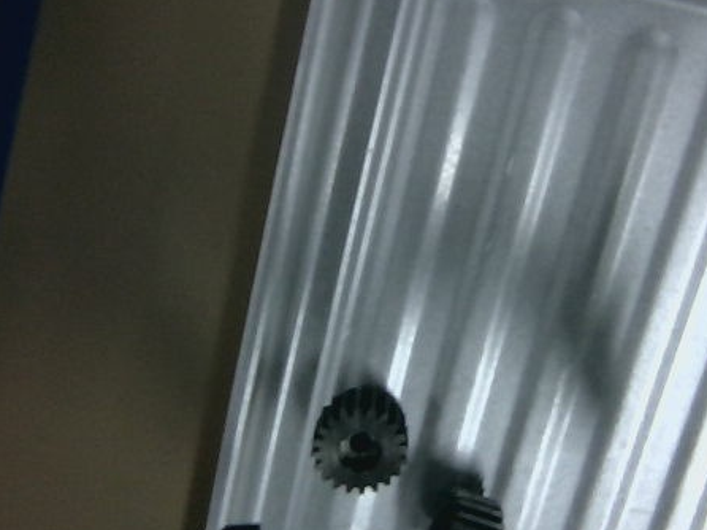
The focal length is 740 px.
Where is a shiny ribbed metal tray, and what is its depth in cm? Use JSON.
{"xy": [603, 207], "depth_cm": 16.1}
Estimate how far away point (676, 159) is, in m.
0.158
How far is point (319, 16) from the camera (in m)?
0.155
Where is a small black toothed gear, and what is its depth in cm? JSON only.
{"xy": [359, 438], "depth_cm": 16.8}
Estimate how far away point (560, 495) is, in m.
0.176
